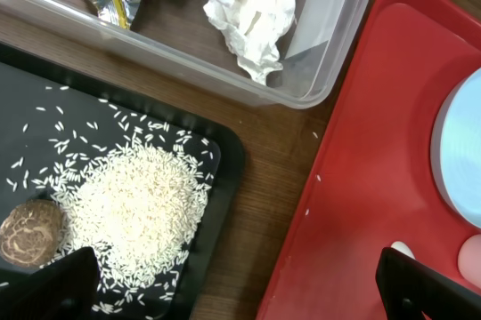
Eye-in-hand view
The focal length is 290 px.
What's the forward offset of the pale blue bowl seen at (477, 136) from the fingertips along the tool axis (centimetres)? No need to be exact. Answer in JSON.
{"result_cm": 23}
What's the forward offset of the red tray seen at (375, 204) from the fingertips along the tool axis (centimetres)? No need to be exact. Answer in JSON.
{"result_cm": 17}
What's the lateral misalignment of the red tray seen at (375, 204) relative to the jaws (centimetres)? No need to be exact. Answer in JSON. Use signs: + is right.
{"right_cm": 14}
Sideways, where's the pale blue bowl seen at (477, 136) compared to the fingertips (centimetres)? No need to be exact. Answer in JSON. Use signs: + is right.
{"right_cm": 27}
